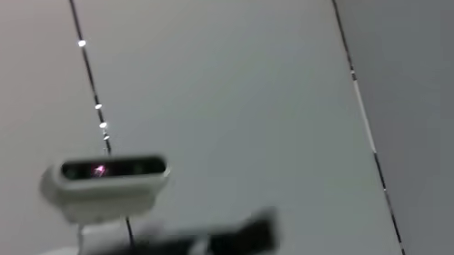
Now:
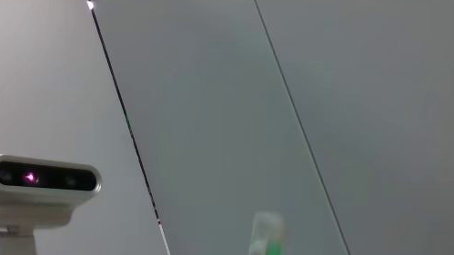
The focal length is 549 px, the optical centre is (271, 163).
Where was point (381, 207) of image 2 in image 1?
out of view
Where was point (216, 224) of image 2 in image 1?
[421, 79]
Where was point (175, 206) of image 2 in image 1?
[372, 60]
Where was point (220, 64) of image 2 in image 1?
out of view
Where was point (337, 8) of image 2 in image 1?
out of view
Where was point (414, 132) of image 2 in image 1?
out of view
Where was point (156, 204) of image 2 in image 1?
[350, 58]
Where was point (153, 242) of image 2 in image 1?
[347, 99]
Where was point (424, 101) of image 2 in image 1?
out of view
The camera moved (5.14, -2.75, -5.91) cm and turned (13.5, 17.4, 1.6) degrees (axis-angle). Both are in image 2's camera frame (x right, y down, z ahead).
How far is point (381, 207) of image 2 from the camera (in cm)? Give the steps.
Same point in image 1: out of view, so can't triangulate
Depth by eye ≈ 59.3 cm
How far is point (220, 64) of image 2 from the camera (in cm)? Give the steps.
Same point in image 1: out of view, so can't triangulate
Depth by eye ≈ 76.1 cm
